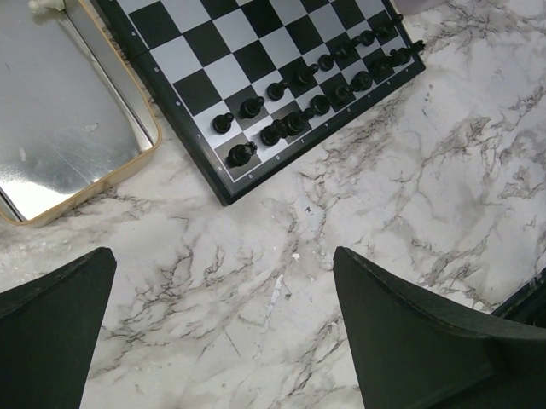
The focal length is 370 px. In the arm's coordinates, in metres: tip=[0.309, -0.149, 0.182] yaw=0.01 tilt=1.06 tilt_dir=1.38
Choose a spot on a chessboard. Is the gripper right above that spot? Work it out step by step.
Chessboard: at (263, 72)
Spot straight below the gripper: (161, 260)
Gap right in the picture ≈ 0.083 m
Gap up in the picture ≈ 0.168 m
Picture right, in the arm's axes = (cos(yaw), sin(yaw)) = (cos(0.01), sin(0.01)) = (1.000, 0.010)
Picture up, in the arm's axes = (-sin(yaw), cos(yaw)) = (-0.010, 1.000)
Move = gap right × picture right + gap up × picture up = 0.083 × (1.000, 0.010) + 0.168 × (-0.010, 1.000) = (0.081, 0.169) m
Target = tip + move = (0.309, -0.149) + (0.081, 0.169) = (0.390, 0.020) m
Distance to move = √(0.081² + 0.169²) = 0.187 m
Lined up (within 0.02 m)? 0.187 ≥ 0.02, so no
